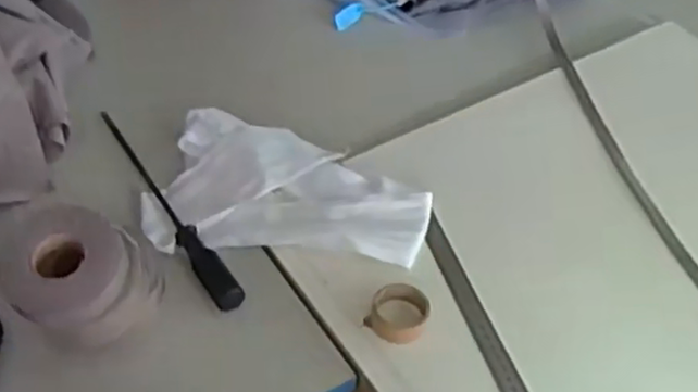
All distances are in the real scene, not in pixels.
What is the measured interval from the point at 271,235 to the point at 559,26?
42.7cm

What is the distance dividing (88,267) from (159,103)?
310mm

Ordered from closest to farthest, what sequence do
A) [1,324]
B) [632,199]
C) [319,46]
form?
[1,324]
[632,199]
[319,46]

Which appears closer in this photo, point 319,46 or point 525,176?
point 525,176

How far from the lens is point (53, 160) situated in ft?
2.347

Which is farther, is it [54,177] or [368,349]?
[54,177]

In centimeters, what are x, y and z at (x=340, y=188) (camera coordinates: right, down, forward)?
(-1.0, -0.6, 69.7)

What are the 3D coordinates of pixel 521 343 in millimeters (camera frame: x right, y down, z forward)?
(129, 116, 617)

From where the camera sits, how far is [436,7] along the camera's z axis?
892 mm

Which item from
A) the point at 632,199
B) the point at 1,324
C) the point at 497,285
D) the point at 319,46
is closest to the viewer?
the point at 1,324

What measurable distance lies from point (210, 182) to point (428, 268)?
21.4 cm

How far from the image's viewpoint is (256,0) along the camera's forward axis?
3.111 ft

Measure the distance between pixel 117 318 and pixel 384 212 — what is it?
0.247 m

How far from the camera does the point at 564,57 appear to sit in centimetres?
86.6

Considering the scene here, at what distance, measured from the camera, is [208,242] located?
659 millimetres

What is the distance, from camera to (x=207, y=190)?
703 millimetres

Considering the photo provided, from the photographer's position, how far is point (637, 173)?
29.83 inches

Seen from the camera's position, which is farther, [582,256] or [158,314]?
[582,256]

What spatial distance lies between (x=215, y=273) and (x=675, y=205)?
1.330ft

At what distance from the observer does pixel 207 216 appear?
2.218ft

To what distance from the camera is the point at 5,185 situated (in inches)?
27.26

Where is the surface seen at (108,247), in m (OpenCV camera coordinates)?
(-0.180, 0.038, 0.553)

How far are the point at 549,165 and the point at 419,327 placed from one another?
216 mm
